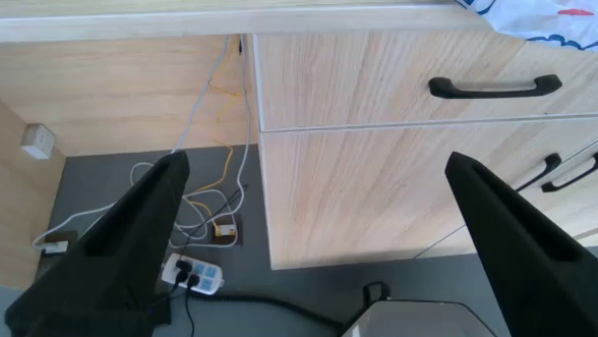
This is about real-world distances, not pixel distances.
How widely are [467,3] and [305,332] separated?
91.7 centimetres

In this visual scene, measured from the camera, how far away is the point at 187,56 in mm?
799

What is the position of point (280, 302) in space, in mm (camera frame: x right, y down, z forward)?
(-55, 381, 953)

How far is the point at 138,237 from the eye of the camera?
0.088 m

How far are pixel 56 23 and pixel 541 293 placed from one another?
0.949ft

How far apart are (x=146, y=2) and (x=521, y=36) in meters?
0.240

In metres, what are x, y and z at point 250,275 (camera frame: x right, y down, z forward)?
(-0.143, 0.312, 0.981)

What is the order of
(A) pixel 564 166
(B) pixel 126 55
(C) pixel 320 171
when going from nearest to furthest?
(C) pixel 320 171, (A) pixel 564 166, (B) pixel 126 55

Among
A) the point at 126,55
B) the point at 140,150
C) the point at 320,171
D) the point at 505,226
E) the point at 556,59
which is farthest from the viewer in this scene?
the point at 140,150

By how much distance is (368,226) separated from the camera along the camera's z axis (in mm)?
682

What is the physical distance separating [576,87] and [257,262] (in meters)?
0.847

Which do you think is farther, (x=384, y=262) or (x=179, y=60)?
(x=384, y=262)

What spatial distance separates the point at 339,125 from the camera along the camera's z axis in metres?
0.358

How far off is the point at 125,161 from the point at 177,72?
416 mm

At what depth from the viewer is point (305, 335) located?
92.8 cm

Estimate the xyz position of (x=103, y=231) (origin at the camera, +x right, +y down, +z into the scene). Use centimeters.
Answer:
(-5.2, 1.7, 8.8)

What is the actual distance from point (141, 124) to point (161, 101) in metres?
0.124

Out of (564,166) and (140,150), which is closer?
(564,166)

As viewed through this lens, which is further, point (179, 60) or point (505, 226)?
point (179, 60)

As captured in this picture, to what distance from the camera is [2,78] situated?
80.3 cm

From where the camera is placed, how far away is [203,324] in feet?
3.015

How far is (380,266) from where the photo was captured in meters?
1.022

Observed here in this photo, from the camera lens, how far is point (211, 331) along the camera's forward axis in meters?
0.915
